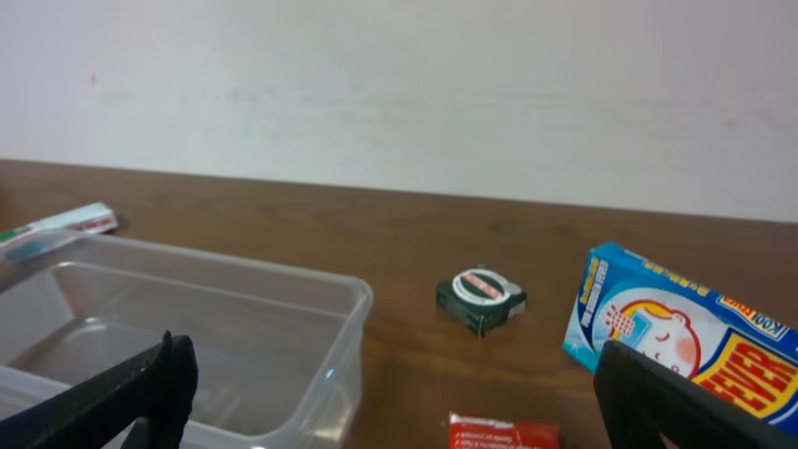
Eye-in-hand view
1. What forward distance along the gripper's pointing direction separates the fingertips from the blue box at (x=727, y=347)? Reply in plain English.
About 11.6 cm along the axis.
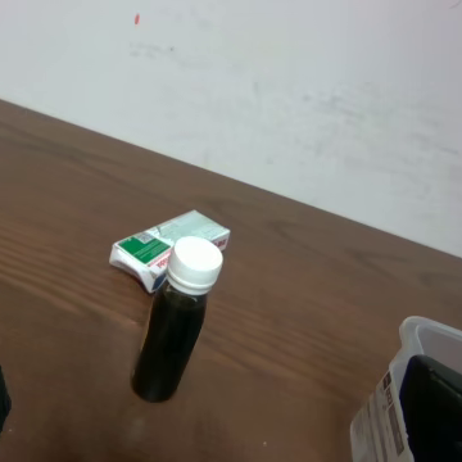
2. What forward distance along the gripper's pointing direction separates the fingertips from the dark bottle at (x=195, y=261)? Reply in plain English.
About 12.9 cm along the axis.
